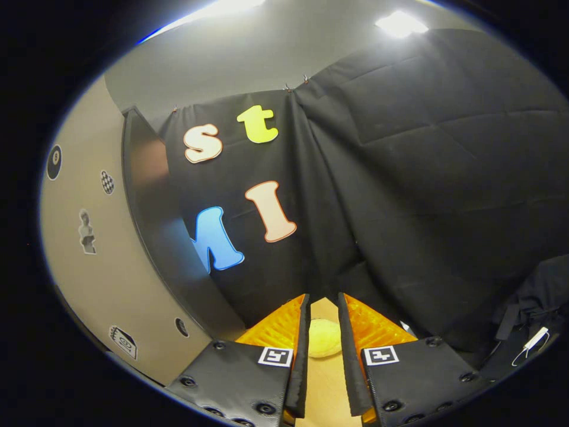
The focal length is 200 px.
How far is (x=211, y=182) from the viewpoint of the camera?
0.816 metres

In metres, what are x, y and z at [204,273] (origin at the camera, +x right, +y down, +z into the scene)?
(-0.268, 0.213, 0.549)

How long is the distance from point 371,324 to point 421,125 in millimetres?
764

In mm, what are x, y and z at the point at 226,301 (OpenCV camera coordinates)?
(-233, 362, 616)

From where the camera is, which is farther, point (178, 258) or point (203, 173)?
point (203, 173)

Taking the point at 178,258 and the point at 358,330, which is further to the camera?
the point at 178,258

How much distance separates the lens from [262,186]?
0.908 metres

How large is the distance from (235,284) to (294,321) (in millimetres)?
778

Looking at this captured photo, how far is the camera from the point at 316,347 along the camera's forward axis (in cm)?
43.9

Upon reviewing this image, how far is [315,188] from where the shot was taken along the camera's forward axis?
3.117 ft

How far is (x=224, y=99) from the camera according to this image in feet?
2.933

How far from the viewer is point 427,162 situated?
20.99 inches

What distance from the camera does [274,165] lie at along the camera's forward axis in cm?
93.9

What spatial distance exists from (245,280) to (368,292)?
660mm

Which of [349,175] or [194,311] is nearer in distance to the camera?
[194,311]

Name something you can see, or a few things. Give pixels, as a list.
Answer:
- white cable [539,335]
- wooden table [320,385]

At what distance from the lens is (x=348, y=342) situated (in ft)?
0.234

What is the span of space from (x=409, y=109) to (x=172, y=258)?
0.934 metres
